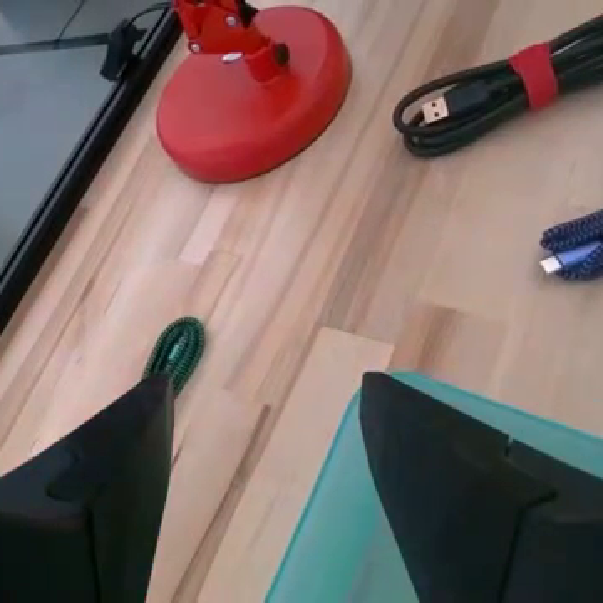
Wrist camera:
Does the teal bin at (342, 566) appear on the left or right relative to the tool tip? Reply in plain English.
Right for the teal bin.
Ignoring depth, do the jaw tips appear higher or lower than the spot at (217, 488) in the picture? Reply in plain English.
The jaw tips are higher in the picture.
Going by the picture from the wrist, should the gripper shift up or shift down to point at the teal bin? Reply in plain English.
Down from the camera's view.
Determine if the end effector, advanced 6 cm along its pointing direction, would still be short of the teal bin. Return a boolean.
true
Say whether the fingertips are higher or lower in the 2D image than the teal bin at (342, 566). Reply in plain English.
In the 2D image, the fingertips appear higher than the teal bin at (342, 566).
